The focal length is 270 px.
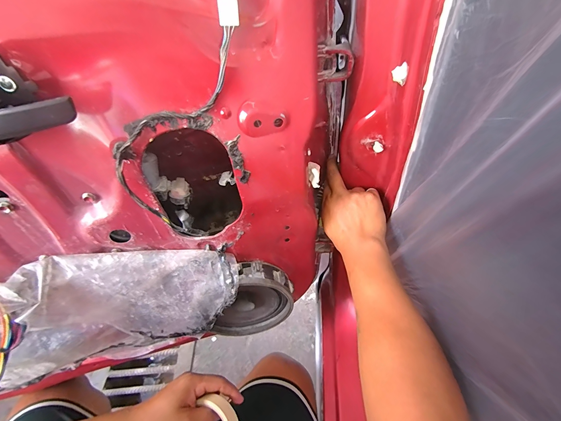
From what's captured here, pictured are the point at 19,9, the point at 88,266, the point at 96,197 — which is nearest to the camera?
the point at 19,9

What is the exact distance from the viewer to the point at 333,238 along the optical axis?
0.41 m

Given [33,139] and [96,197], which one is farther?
[96,197]

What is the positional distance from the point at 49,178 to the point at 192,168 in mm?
180

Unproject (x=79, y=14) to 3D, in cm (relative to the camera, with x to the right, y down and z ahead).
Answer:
(-16.5, -16.0, 22.1)

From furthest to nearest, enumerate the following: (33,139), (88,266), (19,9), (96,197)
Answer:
(88,266) → (96,197) → (33,139) → (19,9)

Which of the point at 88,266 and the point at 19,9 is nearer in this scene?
the point at 19,9

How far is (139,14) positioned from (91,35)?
0.04 m

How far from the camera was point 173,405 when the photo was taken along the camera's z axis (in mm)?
368

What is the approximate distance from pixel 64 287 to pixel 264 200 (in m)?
0.30

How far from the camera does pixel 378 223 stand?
1.287 feet

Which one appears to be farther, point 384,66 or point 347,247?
point 347,247

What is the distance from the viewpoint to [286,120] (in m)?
0.29

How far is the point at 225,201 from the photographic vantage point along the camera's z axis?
510mm

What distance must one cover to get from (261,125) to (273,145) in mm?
26

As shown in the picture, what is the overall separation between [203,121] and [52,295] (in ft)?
1.04

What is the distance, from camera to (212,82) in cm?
26.6

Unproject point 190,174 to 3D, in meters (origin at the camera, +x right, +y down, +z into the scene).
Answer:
(-0.146, -0.059, 0.439)

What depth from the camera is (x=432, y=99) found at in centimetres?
27.1

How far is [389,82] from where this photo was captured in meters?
0.34

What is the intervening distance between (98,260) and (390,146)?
1.433 feet

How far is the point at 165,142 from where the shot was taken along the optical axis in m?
0.39

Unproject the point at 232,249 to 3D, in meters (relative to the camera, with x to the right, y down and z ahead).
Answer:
(-0.071, 0.058, 0.401)
